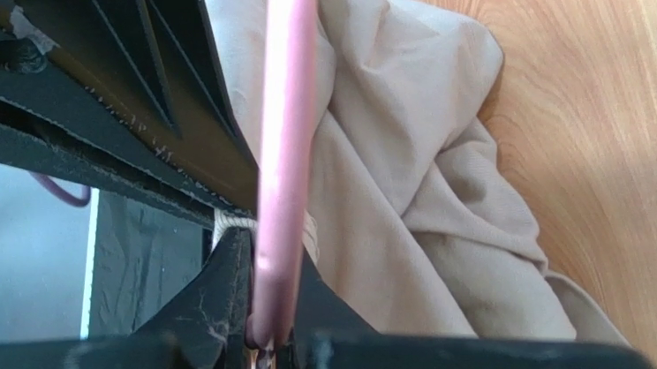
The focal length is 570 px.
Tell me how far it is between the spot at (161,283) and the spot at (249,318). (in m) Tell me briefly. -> The spot at (249,318) lies at a distance from the spot at (161,283) of about 0.333m.
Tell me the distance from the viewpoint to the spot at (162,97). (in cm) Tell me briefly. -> Relative to the camera, the spot at (162,97) sits at a depth of 12.5cm.
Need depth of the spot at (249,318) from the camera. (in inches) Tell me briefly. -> The distance between the lens and the spot at (249,318) is 3.5in.
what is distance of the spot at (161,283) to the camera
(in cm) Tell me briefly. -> The z-distance from the camera to the spot at (161,283) is 40.0cm.
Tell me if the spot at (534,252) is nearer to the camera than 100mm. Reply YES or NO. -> NO
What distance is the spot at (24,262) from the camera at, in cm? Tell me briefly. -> The camera is separated from the spot at (24,262) by 50.3cm.
